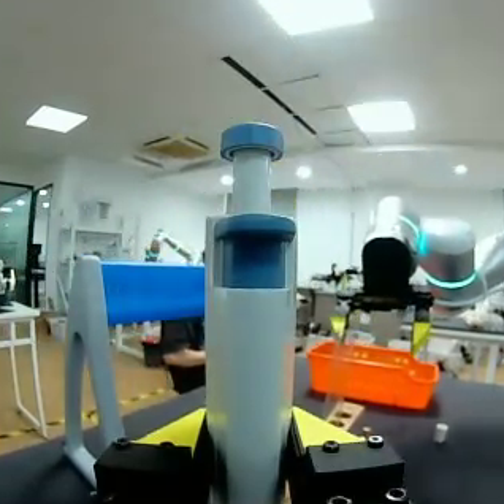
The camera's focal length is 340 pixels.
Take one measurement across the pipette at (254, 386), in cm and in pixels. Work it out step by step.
True size ≈ 2.3 cm
Edge pixels: (206, 386), (292, 386)
Apparent size = 292 - 206 = 86 px
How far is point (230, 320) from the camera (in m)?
0.082
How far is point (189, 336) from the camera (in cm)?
166.2
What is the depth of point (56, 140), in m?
3.668
